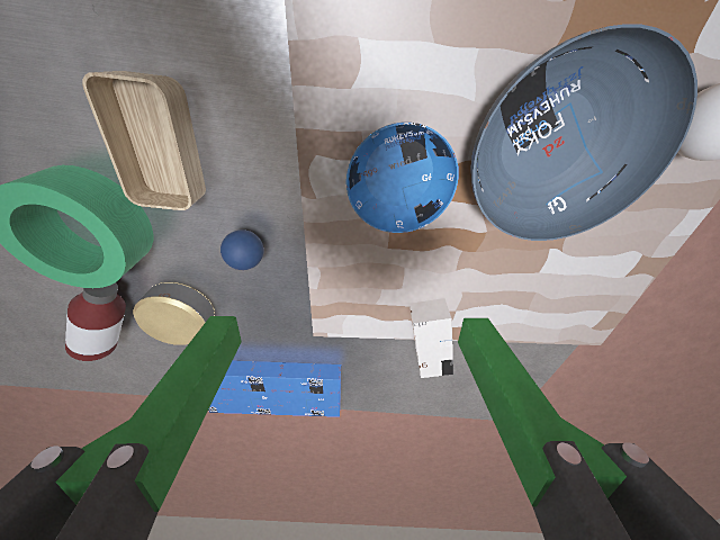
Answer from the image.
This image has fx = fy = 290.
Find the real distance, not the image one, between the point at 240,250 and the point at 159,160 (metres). 0.110 m
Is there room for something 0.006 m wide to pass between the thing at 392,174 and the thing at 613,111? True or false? True
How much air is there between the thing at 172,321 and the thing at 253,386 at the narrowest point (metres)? 0.073 m
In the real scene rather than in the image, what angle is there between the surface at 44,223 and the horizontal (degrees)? 90 degrees
